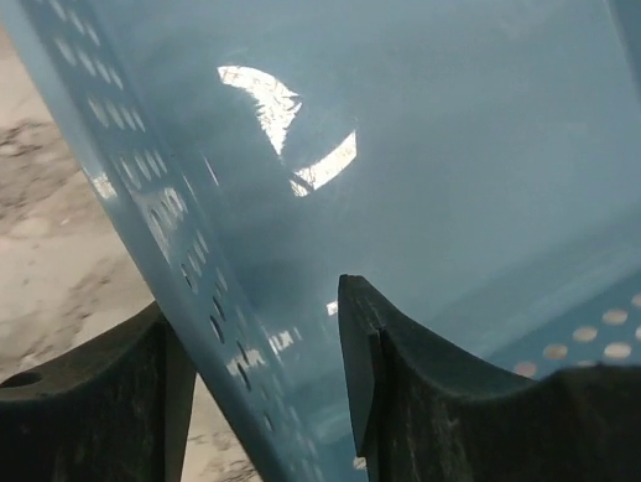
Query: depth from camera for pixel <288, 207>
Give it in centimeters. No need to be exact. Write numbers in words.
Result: nineteen centimetres
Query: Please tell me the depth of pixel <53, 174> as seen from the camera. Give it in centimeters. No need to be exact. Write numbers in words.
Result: seventeen centimetres
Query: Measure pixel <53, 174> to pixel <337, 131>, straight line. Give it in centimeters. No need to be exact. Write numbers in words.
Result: eleven centimetres
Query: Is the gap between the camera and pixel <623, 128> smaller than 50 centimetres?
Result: yep
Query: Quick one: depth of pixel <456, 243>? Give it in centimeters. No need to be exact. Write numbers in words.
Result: twenty-one centimetres
